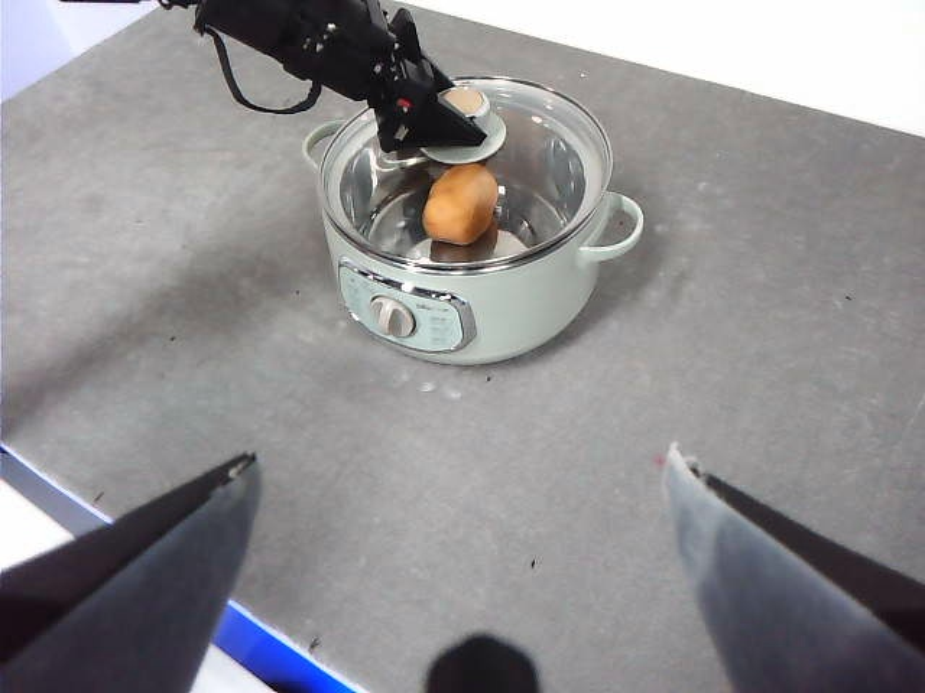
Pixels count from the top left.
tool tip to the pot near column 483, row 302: 374 mm
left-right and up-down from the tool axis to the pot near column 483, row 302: 7 mm right / 76 mm down
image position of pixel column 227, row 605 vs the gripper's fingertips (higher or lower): lower
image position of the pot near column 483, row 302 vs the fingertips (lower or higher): higher
